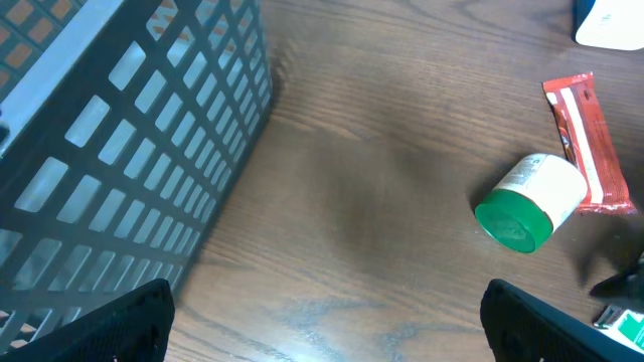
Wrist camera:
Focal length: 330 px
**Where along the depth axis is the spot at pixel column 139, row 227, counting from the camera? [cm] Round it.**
23cm

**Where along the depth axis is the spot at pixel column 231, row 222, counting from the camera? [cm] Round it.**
38cm

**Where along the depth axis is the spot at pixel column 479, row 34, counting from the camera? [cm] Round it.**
45cm

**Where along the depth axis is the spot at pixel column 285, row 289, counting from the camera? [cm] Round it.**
35cm

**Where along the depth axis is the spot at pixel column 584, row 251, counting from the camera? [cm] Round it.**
34cm

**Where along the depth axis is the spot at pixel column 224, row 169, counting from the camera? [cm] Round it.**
33cm

